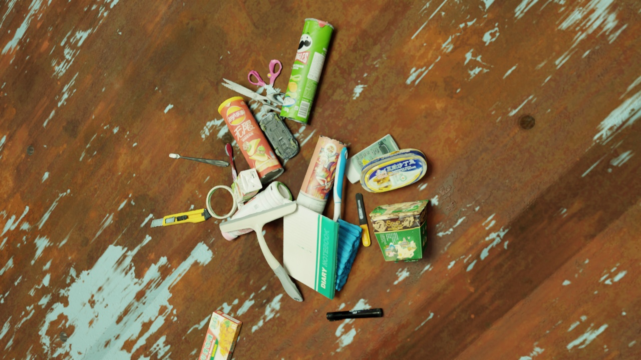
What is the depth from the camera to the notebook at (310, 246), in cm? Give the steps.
Edge pixels: (298, 205), (332, 299)
Actual span across the line of sight ≈ 22.4 cm
Span in pixels = √((332 − 298)² + (299 − 205)²) = 100 px
Focal length ≈ 460 px
Distance = focal length × actual span / span in pixels = 460 × 22.4 / 100 = 103.0 cm
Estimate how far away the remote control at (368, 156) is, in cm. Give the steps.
Edge pixels: (346, 176), (393, 139)
Actual span across the line of sight ≈ 13.7 cm
Span in pixels = √((393 − 346)² + (176 − 139)²) = 60 px
Distance = focal length × actual span / span in pixels = 460 × 13.7 / 60 = 105.0 cm
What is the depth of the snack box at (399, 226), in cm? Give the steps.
Edge pixels: (399, 202), (399, 260)
Actual span across the line of sight ≈ 12.4 cm
Span in pixels = 260 − 202 = 58 px
Distance = focal length × actual span / span in pixels = 460 × 12.4 / 58 = 98.3 cm
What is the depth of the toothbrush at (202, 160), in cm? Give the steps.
Edge pixels: (168, 155), (229, 165)
Actual span across the line of sight ≈ 16.2 cm
Span in pixels = √((229 − 168)² + (165 − 155)²) = 62 px
Distance = focal length × actual span / span in pixels = 460 × 16.2 / 62 = 120.2 cm
